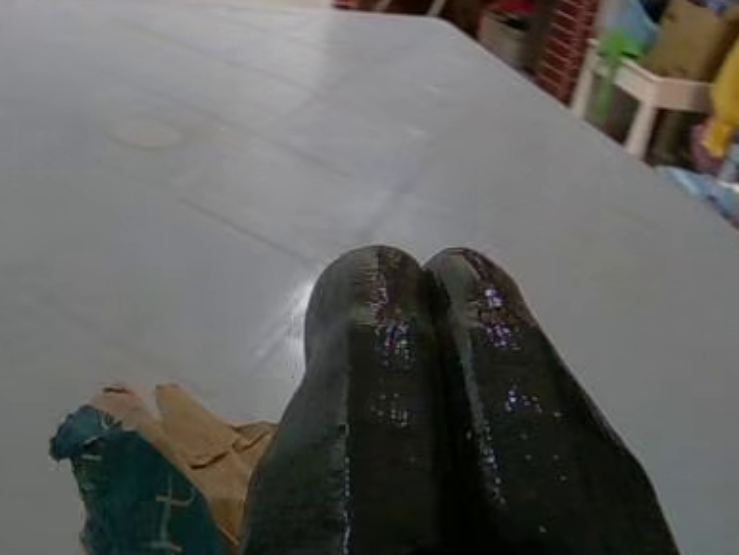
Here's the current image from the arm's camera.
ok so the spot at pixel (106, 319) and the spot at pixel (242, 121), which one is further away from the camera in this shot
A: the spot at pixel (106, 319)
B: the spot at pixel (242, 121)
B
The spot at pixel (363, 277) — depth?
A: 8.8 cm
B: 13.2 cm
A
What's the depth to the spot at pixel (296, 227)?
A: 20.8 cm
B: 42.6 cm
C: 178.6 cm
D: 87.3 cm
B
Does the spot at pixel (384, 444) lie beyond 3 cm of the camera?
A: Yes
B: No
A
Camera-to-spot at pixel (352, 216) range?
A: 44.9 cm
B: 69.0 cm
A
Are the camera and the spot at pixel (281, 304) separated by more than 19 cm?
A: Yes
B: No
A
In the actual world, the spot at pixel (281, 304) is how far from the spot at pixel (352, 216)?
A: 10.4 cm
B: 5.6 cm
C: 3.1 cm
A
